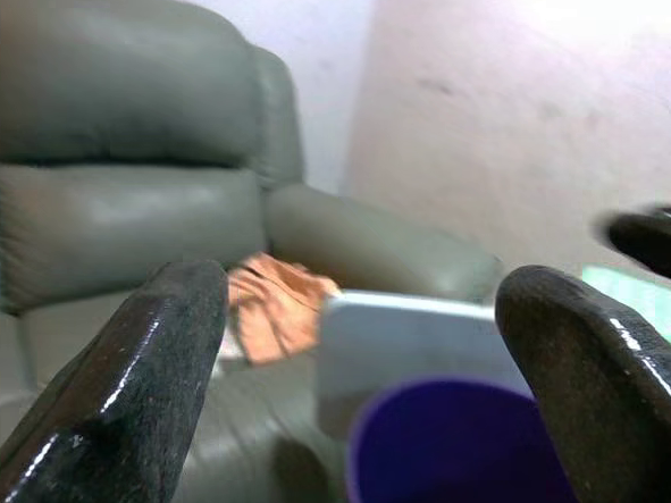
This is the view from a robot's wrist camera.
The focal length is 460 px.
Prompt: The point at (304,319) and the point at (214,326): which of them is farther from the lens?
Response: the point at (304,319)

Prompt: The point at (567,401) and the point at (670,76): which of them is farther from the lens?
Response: the point at (670,76)

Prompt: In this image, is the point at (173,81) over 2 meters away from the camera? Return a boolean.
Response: false

